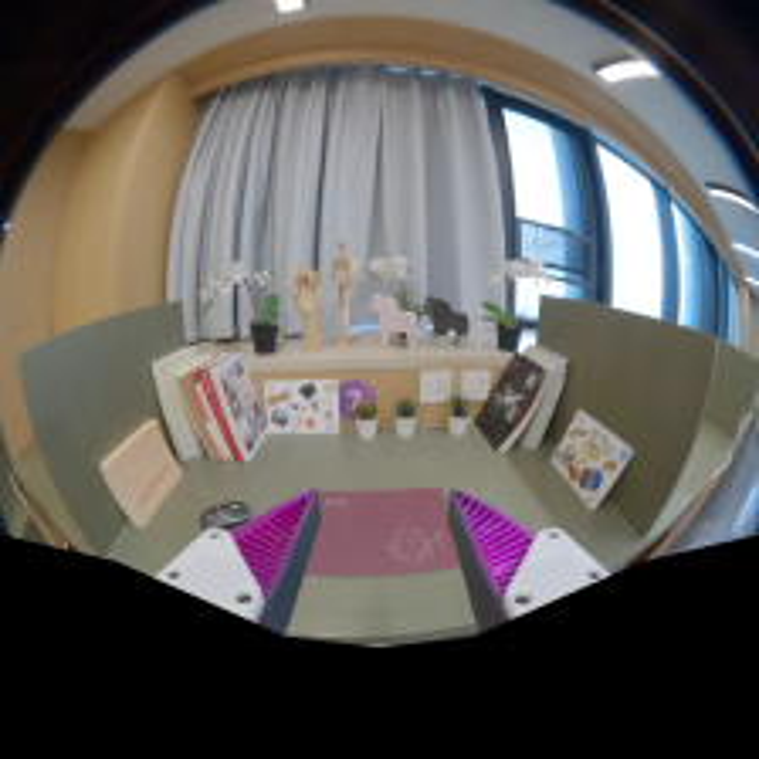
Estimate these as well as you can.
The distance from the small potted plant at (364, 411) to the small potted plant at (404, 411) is 10.9 cm.
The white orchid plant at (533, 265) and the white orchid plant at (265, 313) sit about 77.1 cm from each other.
